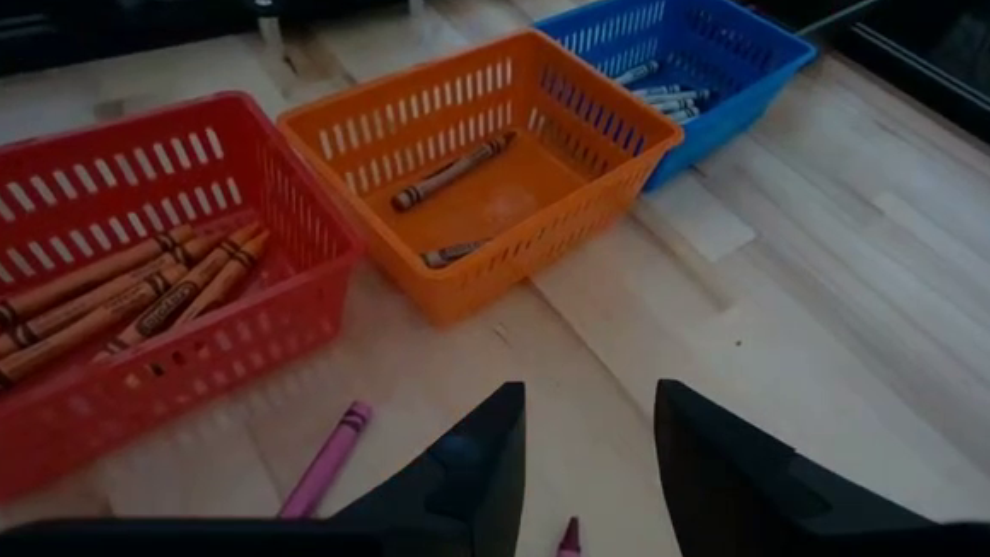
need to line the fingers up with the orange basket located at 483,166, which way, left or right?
left
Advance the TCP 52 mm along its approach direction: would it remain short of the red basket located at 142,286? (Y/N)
Y
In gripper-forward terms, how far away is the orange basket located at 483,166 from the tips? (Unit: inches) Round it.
9 in
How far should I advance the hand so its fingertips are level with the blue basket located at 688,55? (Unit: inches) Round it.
14 in
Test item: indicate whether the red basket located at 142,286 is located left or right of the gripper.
left
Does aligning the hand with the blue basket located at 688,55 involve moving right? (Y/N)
Y
